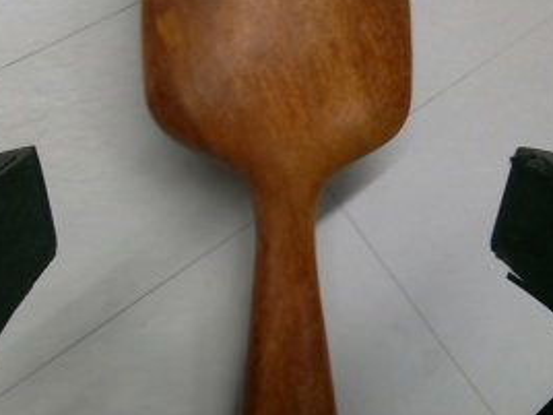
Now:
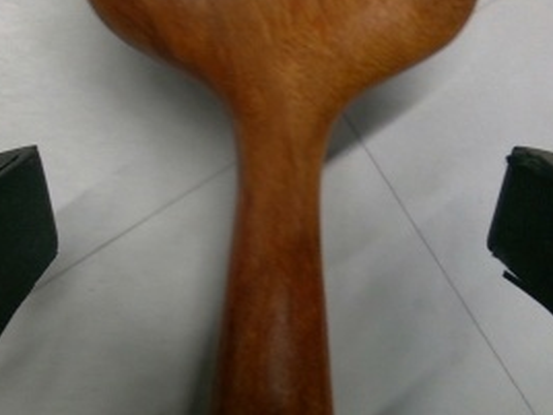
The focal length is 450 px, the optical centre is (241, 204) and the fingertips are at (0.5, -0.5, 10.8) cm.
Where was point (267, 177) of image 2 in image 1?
[278, 229]
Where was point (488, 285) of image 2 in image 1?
[446, 311]
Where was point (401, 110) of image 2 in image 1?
[367, 183]
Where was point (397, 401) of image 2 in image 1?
[381, 407]
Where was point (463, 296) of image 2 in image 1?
[427, 320]
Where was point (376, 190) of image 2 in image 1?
[353, 241]
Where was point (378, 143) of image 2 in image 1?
[353, 206]
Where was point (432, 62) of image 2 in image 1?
[384, 151]
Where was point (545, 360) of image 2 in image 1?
[497, 369]
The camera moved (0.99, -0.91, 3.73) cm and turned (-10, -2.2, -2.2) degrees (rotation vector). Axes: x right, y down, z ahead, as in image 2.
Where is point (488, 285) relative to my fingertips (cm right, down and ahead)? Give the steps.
Same point in image 1: (446, 311)
Lens distortion: small
Corrected for the turn = (446, 311) rotated by (10, 2.2, 2.2) degrees = (459, 240)
Parallax in y = 240 - 285 = -45 px
Pixels from centre = 240 - 204 = 36 px
Depth = (focal length * move down - pixels from centre * move ahead) / parallax = (450 * (-0.91) - 36 * 3.73) / (-45) = (-409.5 - 134.28) / (-45) = -543.78 / (-45) = 12.1 cm
Right of the camera = (x - centre x) * depth / focal length = (488 - 241) * 12.1 / 450 = 6.6 cm
Down from the camera = (y - centre y) * depth / focal length = (285 - 204) * 12.1 / 450 = 2.2 cm
From the fingertips = (right, down, depth) - fingertips = (6.6, 2.2, 12.1) - (0.5, -0.5, 10.8) = (6.1, 2.7, 1.3) cm
Would the fingertips close on that exact spot? no
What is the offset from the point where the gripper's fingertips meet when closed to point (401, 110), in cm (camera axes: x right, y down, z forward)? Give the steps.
Same point in image 1: (367, 183)
Lens distortion: small
Corrected for the turn = (367, 183) rotated by (10, 2.2, 2.2) degrees = (391, 108)
Parallax in x = 391 - 401 = -10 px
Pixels from centre = 391 - 241 = 150 px
Depth = (focal length * move right - pixels from centre * move ahead) / parallax = (450 * 0.99 - 150 * 3.73) / (-10) = (445.5 - 559.5) / (-10) = -114 / (-10) = 11.4 cm
Right of the camera = (x - centre x) * depth / focal length = (401 - 241) * 11.4 / 450 = 4.1 cm
Down from the camera = (y - centre y) * depth / focal length = (110 - 204) * 11.4 / 450 = -2.4 cm
From the fingertips = (right, down, depth) - fingertips = (4.1, -2.4, 11.4) - (0.5, -0.5, 10.8) = (3.6, -1.9, 0.6) cm
Would the fingertips close on that exact spot? maybe
